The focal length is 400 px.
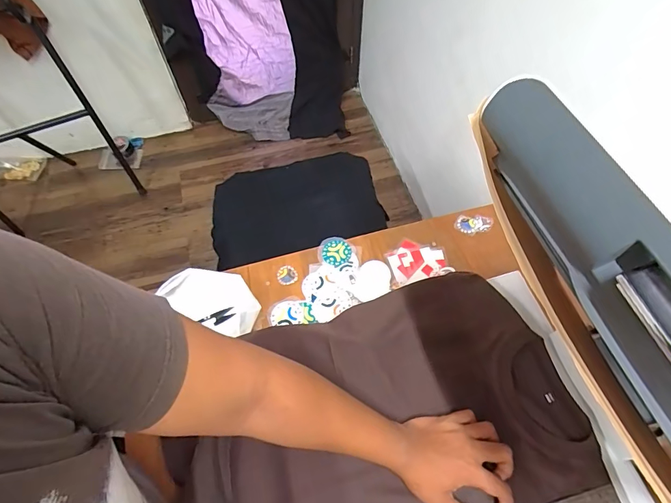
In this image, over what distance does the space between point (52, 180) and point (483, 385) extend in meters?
2.15

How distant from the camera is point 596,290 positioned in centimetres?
25.1

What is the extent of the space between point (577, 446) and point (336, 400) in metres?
0.35

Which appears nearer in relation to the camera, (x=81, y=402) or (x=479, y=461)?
(x=81, y=402)

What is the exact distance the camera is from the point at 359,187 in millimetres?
1170

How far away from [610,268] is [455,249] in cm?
58.7

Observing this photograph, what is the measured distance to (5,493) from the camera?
19.9cm

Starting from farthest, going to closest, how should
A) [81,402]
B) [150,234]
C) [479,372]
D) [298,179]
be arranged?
[150,234]
[298,179]
[479,372]
[81,402]

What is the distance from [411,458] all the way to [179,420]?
11.77 inches

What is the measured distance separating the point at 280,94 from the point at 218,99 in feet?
1.02

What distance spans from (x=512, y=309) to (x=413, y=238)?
0.876 ft

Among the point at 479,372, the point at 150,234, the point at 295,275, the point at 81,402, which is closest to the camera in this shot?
the point at 81,402

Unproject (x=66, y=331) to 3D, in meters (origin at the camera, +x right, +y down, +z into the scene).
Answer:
(-0.158, 0.047, 0.235)

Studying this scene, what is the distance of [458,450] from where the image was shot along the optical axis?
1.662 ft

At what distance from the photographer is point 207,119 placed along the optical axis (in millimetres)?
2079

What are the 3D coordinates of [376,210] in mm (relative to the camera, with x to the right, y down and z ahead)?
(125, -125, 1210)

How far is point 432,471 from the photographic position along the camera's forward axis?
489 mm

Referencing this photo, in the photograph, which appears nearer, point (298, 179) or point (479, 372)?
point (479, 372)

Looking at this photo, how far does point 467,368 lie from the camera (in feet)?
1.90

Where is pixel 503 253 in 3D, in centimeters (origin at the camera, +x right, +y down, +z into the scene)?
(34.1, 0.5, 80.9)

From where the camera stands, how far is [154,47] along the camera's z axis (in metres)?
1.63

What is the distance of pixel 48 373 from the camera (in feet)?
0.75

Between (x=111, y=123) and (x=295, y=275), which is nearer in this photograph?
(x=295, y=275)
